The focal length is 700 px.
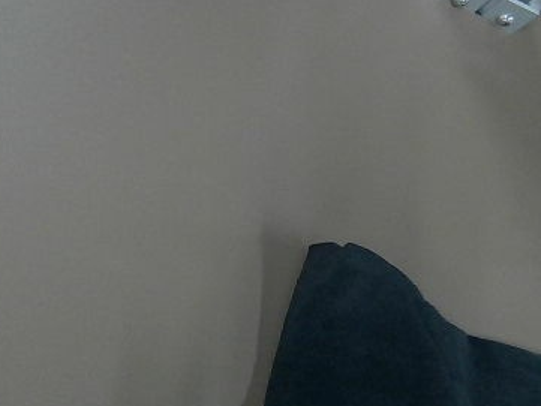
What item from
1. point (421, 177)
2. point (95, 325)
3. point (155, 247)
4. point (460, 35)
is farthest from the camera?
point (460, 35)

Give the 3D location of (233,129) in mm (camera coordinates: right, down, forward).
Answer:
(-18, -35, 327)

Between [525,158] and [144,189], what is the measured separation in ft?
0.741

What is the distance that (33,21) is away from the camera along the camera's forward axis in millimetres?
303

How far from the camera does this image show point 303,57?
0.357 metres

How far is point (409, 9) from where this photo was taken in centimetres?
39.7

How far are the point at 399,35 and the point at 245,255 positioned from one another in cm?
16.3

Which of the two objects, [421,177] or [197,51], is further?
[421,177]

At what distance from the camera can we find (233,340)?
11.67 inches

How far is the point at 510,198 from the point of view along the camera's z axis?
388mm

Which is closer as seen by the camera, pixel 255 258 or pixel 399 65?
pixel 255 258

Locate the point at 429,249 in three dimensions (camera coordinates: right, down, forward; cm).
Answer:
(8.1, 2.4, 35.5)

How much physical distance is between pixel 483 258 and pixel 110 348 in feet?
0.657

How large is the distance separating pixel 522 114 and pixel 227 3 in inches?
7.37

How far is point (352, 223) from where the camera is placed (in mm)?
340

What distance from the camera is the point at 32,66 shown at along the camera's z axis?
29.6cm

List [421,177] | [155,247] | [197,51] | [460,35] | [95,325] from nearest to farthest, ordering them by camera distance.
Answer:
[95,325] → [155,247] → [197,51] → [421,177] → [460,35]

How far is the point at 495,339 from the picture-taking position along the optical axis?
1.168 feet

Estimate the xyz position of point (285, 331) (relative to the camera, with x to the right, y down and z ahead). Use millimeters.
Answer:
(6, 56, 303)

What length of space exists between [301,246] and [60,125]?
0.394 ft

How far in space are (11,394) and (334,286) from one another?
13.8 cm

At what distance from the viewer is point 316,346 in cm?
30.1

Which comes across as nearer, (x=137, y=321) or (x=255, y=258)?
(x=137, y=321)
